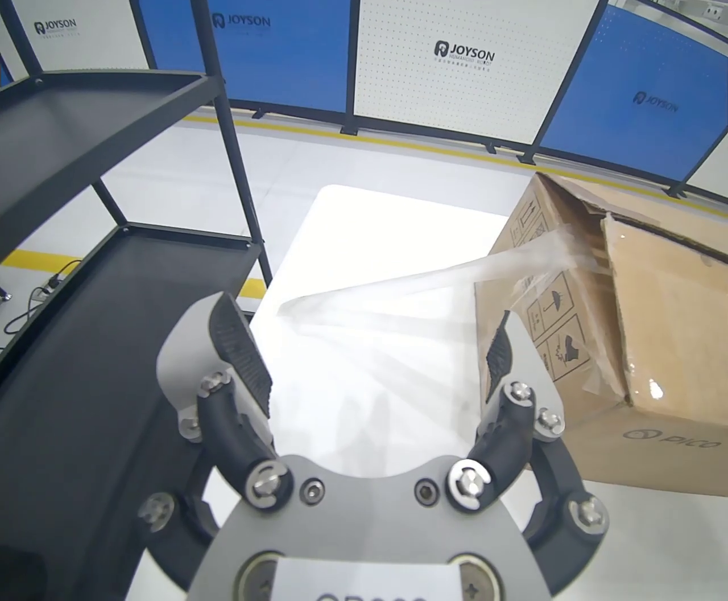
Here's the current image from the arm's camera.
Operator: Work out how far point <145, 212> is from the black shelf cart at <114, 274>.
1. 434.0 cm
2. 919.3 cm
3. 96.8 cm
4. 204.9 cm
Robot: 3
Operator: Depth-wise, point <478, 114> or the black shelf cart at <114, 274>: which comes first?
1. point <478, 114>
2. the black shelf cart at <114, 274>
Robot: 2
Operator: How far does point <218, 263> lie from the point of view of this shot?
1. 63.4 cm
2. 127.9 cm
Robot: 1
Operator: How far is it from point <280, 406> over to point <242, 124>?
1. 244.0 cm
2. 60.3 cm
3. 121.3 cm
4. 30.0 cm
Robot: 1
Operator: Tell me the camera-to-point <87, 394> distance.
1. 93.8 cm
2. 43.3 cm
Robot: 2
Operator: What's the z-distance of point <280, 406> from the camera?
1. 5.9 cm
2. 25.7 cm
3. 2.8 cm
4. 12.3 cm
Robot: 2
